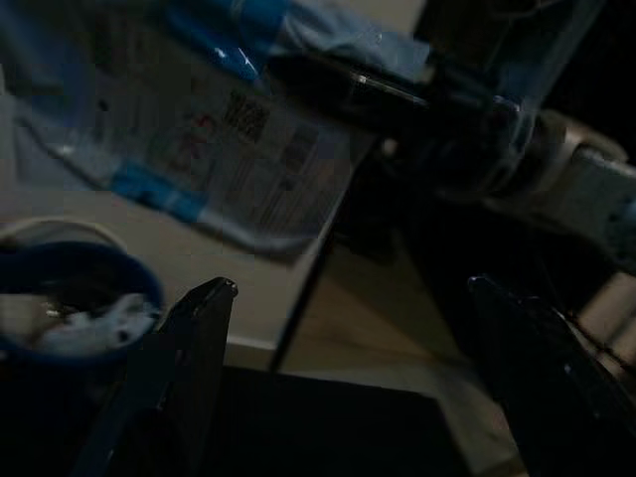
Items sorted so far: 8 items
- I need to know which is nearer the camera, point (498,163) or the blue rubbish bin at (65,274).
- Point (498,163).
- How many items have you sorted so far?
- 8 items.
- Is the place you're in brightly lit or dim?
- It is a dim indoor space with a lot of dark shadow.
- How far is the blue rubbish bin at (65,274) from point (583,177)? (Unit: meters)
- Approx. 0.923 meters.
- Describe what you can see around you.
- The view is dim and blurry, with my two dark gripper fingers at the bottom. A round blue container with pale, crumpled things in it is on the left, and above it is clear plastic packaging with blue strips and printed text. A dark and metallic arm-like part reaches in from the upper right.
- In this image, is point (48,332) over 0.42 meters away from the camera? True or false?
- True.
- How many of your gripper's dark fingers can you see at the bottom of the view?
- Two fingers.
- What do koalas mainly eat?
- Koalas mainly eat eucalyptus leaves.
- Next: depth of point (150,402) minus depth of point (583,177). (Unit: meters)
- Approx. -0.139 meters.
